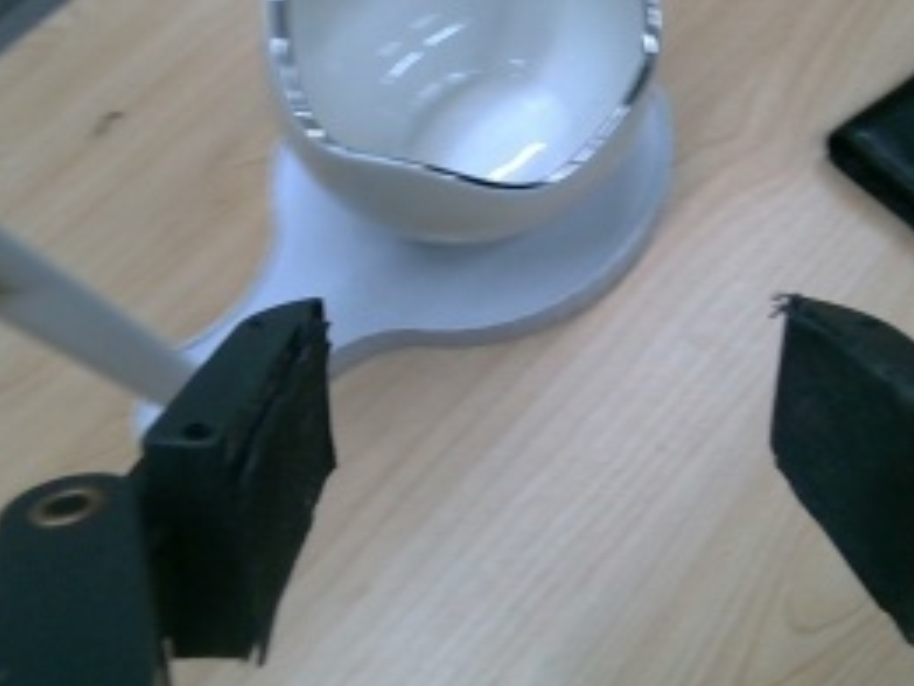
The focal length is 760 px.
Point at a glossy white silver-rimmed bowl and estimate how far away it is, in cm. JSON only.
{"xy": [464, 19], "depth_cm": 31.3}
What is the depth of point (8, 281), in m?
0.19
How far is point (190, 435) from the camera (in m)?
0.07
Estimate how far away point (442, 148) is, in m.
0.32
